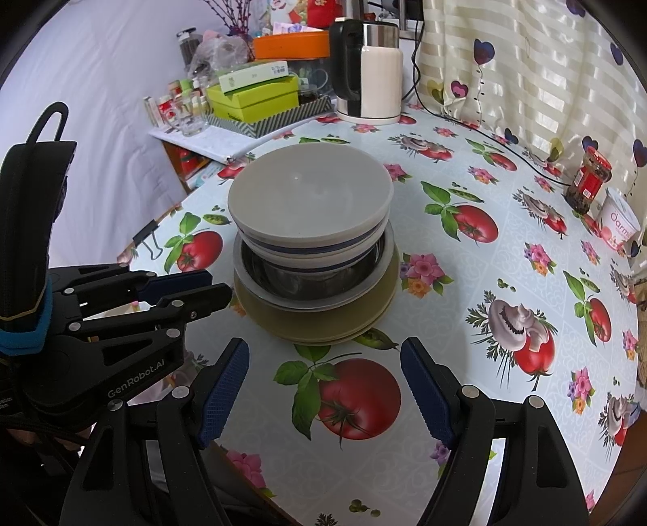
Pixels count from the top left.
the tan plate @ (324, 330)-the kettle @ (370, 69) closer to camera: tan plate
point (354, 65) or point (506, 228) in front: point (506, 228)
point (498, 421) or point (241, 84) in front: point (498, 421)
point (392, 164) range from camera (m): 0.348
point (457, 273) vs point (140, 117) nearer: point (457, 273)
